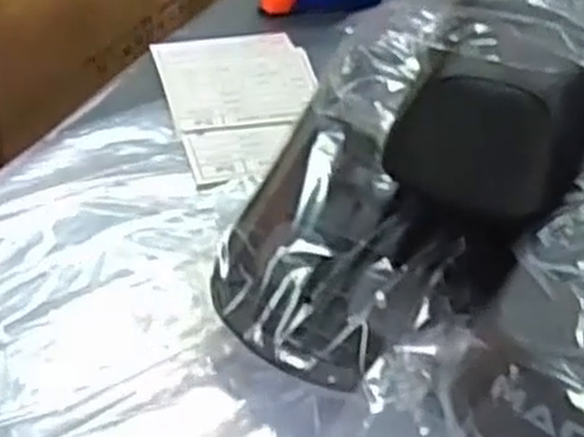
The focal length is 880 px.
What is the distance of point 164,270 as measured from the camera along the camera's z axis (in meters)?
0.682

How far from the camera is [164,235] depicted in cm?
69.9

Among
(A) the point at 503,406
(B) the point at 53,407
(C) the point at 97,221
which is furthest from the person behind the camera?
(C) the point at 97,221

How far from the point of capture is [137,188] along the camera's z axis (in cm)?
75.0

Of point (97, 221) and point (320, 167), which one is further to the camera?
point (97, 221)

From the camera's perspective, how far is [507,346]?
0.460 meters

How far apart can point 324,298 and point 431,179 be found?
11.6 centimetres

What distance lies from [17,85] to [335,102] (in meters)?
0.928

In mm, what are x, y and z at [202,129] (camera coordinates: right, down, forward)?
(-80, -80, 789)

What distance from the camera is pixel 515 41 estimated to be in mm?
562

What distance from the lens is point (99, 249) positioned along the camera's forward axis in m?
0.691

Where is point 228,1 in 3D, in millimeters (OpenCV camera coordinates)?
(-67, -227, 917)

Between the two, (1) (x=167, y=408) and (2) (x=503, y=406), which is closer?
(2) (x=503, y=406)

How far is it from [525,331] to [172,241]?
0.316 meters

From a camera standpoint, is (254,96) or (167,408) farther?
(254,96)

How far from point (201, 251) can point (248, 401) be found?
13.0cm

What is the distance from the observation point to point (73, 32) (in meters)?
1.492

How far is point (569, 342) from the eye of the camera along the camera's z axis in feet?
1.470

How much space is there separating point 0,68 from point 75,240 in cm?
81.1

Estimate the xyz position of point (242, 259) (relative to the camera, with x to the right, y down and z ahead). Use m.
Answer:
(-0.035, 0.029, 0.624)

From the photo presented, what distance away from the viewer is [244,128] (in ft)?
2.597

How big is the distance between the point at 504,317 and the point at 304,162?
22.6cm

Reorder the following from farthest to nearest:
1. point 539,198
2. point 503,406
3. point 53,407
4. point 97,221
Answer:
point 97,221, point 53,407, point 539,198, point 503,406
